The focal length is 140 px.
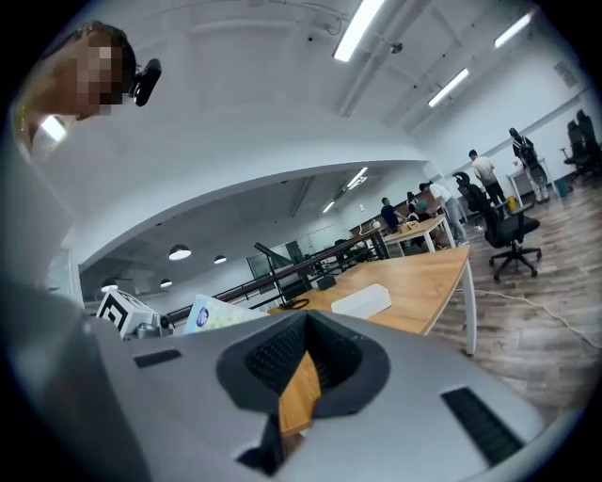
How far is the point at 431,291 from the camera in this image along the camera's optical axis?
1.282 ft

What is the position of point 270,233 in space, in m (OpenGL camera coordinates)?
(-1.506, 0.254, -6.165)

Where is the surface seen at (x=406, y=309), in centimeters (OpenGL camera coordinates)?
(34.0, -23.1, -38.5)

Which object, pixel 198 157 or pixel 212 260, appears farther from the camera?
pixel 212 260

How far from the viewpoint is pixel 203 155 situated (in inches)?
58.23

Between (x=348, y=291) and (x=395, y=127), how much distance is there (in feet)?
15.237

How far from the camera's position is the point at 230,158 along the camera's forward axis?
1.567 m

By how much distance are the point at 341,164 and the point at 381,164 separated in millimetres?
1173

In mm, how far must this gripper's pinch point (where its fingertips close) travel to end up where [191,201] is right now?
1890

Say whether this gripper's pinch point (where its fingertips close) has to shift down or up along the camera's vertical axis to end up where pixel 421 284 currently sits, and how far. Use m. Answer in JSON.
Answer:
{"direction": "down", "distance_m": 0.129}

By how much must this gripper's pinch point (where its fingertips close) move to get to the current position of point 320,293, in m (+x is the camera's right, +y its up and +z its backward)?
(0.123, -0.341, -0.897)

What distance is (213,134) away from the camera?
5.164ft

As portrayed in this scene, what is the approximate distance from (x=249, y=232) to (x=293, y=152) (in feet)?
15.701

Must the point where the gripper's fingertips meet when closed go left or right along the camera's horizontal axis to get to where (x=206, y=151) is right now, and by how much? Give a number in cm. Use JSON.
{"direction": "left", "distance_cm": 130.9}

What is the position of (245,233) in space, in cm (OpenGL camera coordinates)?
(-258.6, 25.0, -590.0)

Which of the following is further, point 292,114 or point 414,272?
point 292,114

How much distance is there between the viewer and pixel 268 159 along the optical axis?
1.702m

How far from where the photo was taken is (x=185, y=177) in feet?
4.475

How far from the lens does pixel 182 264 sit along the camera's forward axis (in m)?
4.922

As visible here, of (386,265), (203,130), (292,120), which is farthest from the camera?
(292,120)

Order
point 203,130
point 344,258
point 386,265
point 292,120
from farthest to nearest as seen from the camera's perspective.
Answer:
1. point 344,258
2. point 292,120
3. point 203,130
4. point 386,265

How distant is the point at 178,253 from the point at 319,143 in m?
3.629

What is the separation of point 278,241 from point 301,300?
5356 millimetres

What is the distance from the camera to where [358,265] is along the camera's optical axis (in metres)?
1.317

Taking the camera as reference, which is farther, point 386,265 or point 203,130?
point 203,130

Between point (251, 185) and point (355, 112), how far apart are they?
2.895 metres

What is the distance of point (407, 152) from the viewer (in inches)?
111.55
